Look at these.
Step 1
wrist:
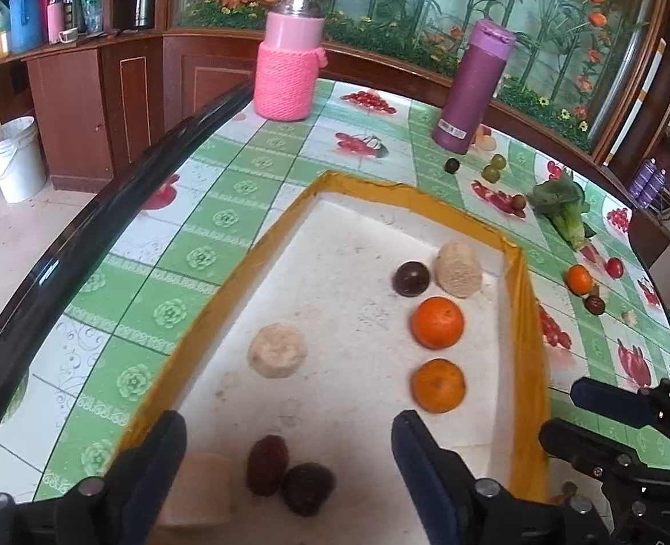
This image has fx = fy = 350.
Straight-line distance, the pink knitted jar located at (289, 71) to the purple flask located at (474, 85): 26 cm.
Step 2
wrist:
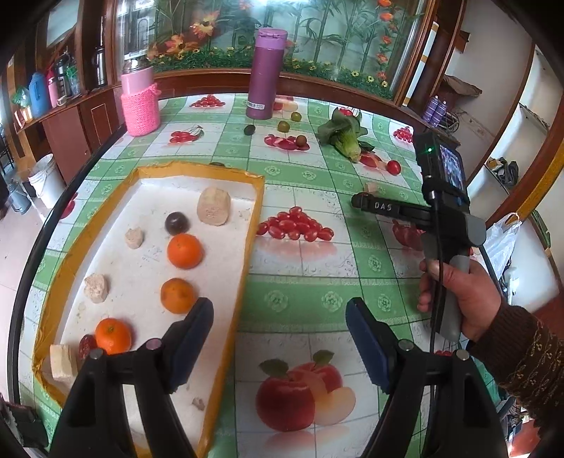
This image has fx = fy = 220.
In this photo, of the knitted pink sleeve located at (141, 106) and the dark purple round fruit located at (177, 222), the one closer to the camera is the dark purple round fruit.
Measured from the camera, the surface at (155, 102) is 32 cm away.
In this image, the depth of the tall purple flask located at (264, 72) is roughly 34 cm.
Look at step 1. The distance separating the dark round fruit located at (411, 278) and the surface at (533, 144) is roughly 129 cm.
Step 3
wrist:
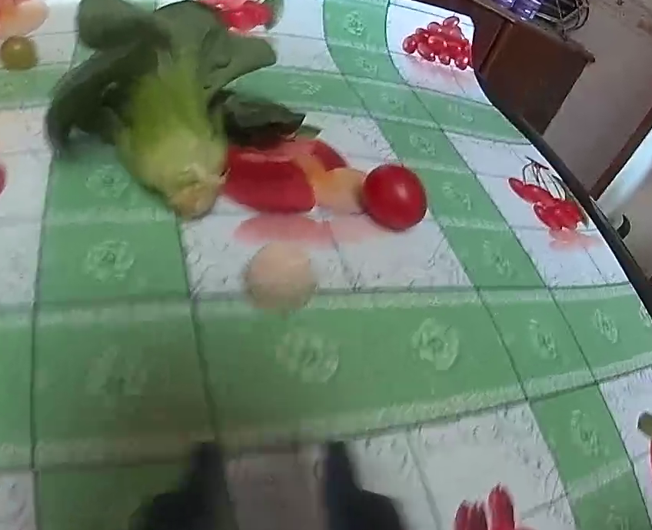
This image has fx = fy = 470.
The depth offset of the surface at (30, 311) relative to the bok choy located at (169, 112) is -4 cm.
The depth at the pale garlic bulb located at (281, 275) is 19 cm.
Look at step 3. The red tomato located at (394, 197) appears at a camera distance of 22 cm.
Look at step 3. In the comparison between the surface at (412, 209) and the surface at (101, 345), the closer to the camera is the surface at (101, 345).
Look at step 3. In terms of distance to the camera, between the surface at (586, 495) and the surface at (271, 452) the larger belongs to the surface at (586, 495).
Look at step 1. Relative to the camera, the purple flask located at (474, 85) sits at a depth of 43 cm.
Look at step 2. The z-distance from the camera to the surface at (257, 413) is 14 cm.
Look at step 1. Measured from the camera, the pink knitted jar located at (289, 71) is 37 cm away.
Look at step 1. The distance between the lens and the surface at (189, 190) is 29 cm.
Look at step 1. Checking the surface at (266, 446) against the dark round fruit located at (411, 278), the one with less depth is the surface at (266, 446).
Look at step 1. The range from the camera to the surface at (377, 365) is 21 cm.
